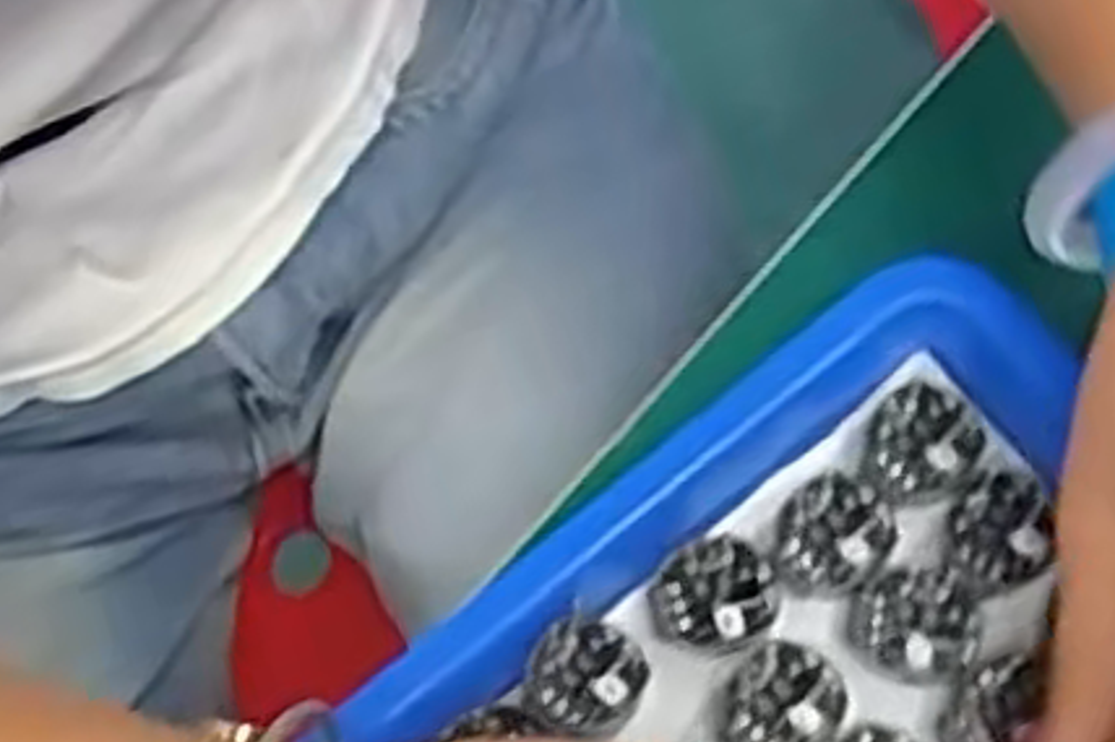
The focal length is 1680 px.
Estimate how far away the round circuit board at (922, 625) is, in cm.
37.3
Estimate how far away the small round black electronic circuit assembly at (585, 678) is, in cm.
37.5
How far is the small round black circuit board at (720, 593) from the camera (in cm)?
37.8
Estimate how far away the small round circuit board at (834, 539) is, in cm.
38.0
